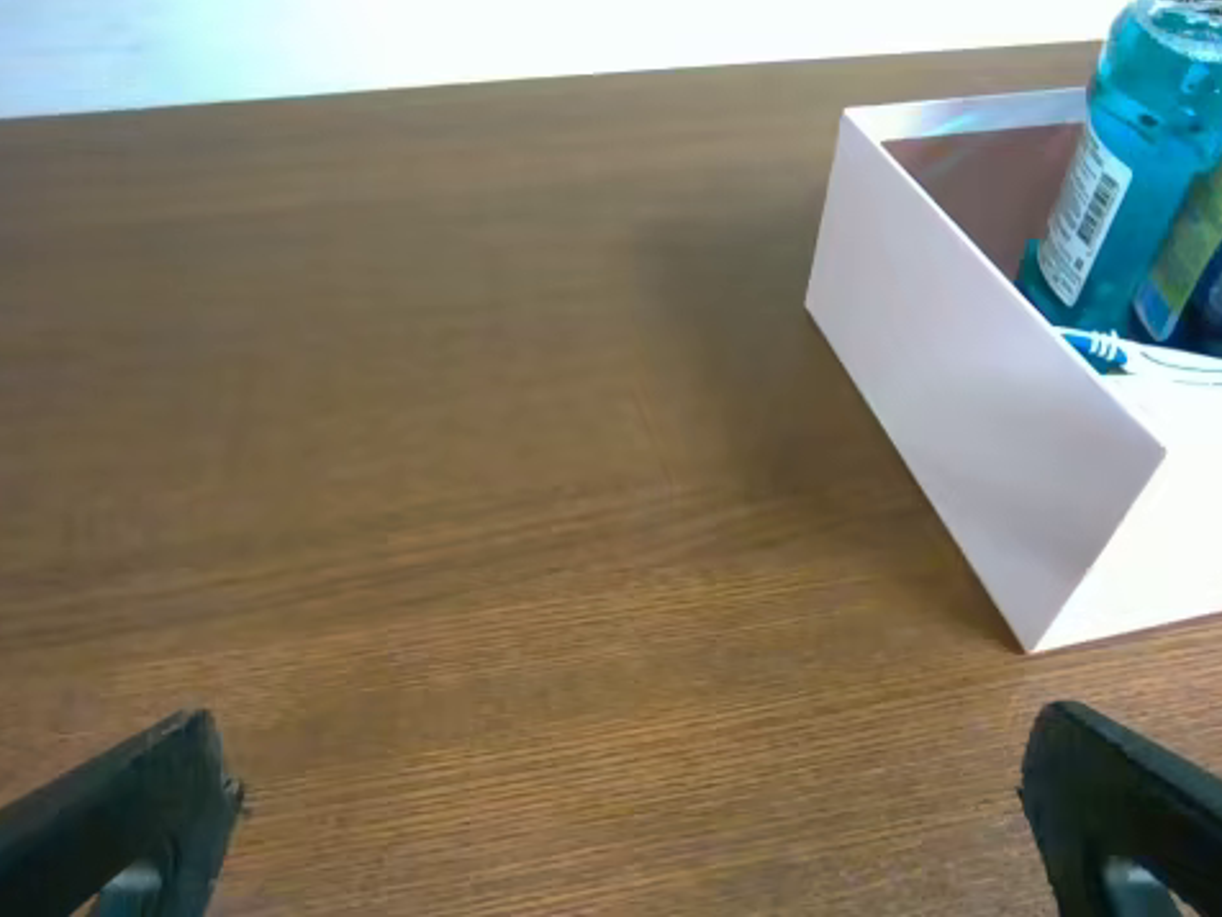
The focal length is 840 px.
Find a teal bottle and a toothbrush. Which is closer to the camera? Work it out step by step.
Teal bottle: pixel (1174, 83), depth ~ 26.6 cm
Toothbrush: pixel (1143, 360), depth ~ 30.9 cm
Comparison: 26.6 < 30.9
Closer: teal bottle
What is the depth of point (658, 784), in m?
0.233
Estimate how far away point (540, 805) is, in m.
0.228
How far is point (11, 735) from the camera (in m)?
0.238
